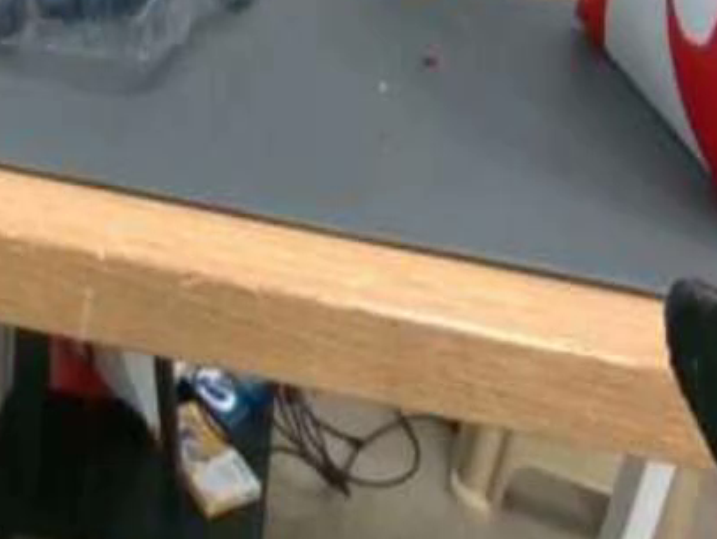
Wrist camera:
Let me know the depth of the spot at (650,423). In mm, please. Digits only.
235
Give me the depth of the spot at (122,151). In mm, please. Digits only.
272
distance camera the spot at (173,163)
In mm, please. Digits only.
272
Who's closer to the camera, the spot at (514,497) or the spot at (241,211)?
spot at (241,211)
whether the spot at (673,34) is farther from the viewer than the spot at (500,396)
(Y/N)
Y
Judging from the image, how far is the spot at (241,211) from the spot at (122,151) in mm? Digits only.
48
Say how far the spot at (514,497) is from the spot at (173,163). In mm, please. Digits only.
1388
